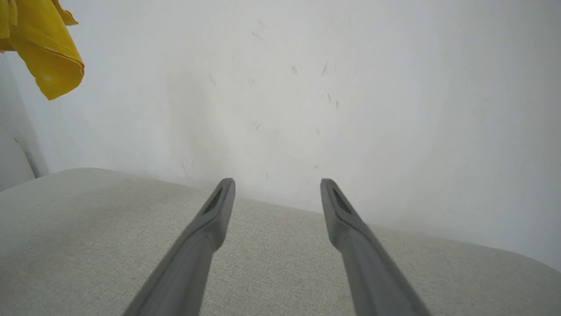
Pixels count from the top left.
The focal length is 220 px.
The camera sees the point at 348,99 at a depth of 44.9 cm.
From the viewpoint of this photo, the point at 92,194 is 41.9 cm away.
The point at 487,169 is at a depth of 41.9 cm.
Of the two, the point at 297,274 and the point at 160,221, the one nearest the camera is the point at 297,274.
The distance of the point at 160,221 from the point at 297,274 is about 23.7 cm.
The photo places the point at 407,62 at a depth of 39.5 cm.
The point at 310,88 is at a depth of 46.4 cm.
